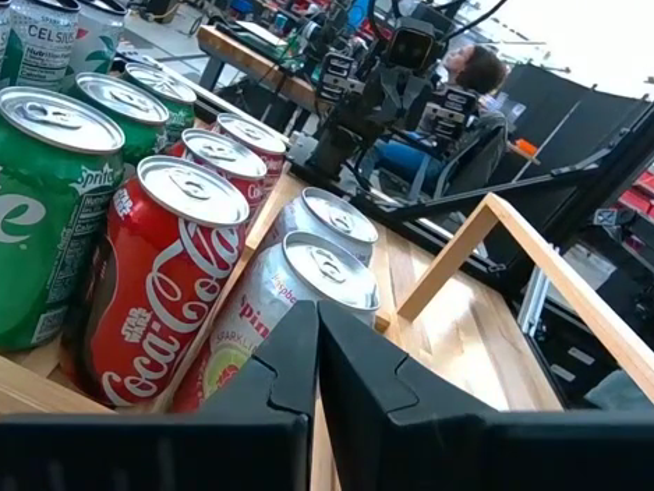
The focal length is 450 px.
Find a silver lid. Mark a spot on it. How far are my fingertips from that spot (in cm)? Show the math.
Where the fingertips would meet: pixel (319, 322), depth ≈ 11.0 cm
Silver lid: pixel (195, 193), depth ≈ 21.2 cm
Forward = object depth − fingertip depth = 21.2 − 11.0 = 10.2 cm
Right of the fingertips ≈ -4.8 cm
Down from the fingertips ≈ -4.3 cm
Total distance = √(forward² + right² + down²) = √(10.2² + (-4.8)² + (-4.3)²) = 12.1 cm
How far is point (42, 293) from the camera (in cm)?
21.6
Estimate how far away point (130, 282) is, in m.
0.203
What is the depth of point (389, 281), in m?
0.568
